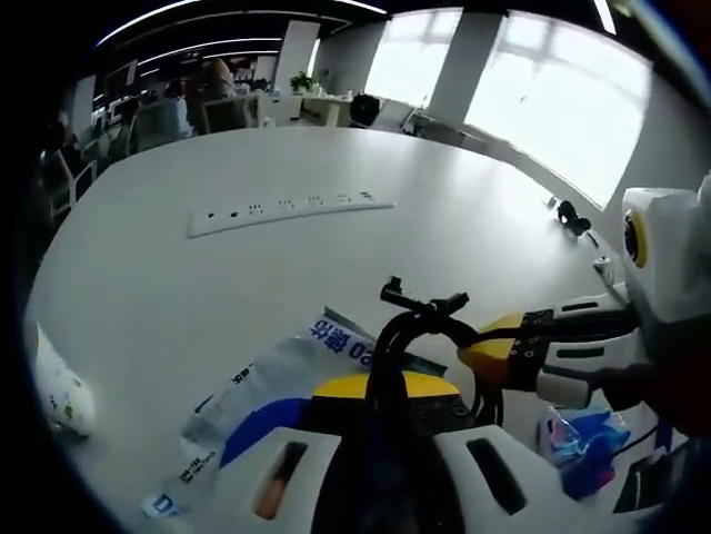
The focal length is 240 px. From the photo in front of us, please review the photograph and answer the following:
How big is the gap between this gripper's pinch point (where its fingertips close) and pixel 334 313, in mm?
63

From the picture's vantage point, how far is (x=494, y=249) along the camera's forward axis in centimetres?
34.1

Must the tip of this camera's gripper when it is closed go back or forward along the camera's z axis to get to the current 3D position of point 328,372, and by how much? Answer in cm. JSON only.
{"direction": "forward", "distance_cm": 2.0}

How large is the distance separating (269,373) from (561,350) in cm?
17.0

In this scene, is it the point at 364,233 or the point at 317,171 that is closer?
the point at 364,233

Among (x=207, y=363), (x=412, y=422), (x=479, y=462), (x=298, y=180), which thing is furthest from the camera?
(x=298, y=180)

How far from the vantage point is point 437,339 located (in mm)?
195

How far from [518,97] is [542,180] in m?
0.93

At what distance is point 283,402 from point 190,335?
96 millimetres

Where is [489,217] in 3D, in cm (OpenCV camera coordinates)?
(22.9, -11.7, 43.6)

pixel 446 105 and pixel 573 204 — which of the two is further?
pixel 446 105

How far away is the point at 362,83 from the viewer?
3.18 meters

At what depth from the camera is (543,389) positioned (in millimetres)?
84

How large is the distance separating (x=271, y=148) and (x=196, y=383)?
1.677 feet

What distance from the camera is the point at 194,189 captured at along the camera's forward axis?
27.2 centimetres

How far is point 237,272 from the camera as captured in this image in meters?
0.19

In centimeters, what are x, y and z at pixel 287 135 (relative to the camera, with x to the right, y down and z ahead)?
(-26.4, -40.3, 55.9)

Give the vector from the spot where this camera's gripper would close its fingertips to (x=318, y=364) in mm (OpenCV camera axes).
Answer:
(-37, 10, 21)

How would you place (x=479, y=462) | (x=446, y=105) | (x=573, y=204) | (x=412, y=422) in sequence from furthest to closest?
1. (x=446, y=105)
2. (x=573, y=204)
3. (x=412, y=422)
4. (x=479, y=462)

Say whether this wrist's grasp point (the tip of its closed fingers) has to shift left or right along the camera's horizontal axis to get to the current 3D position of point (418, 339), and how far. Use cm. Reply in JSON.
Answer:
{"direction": "right", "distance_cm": 3.6}

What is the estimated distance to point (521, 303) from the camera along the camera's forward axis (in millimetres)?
263

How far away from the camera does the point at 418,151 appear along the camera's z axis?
2.308 feet

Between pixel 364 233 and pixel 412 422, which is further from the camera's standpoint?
pixel 364 233

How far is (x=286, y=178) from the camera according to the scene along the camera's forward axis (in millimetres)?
344

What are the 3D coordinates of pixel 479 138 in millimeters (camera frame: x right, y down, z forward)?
(1027, -1374, 1937)

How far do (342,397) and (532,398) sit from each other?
0.20 metres

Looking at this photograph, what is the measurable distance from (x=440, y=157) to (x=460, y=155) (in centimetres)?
27.2
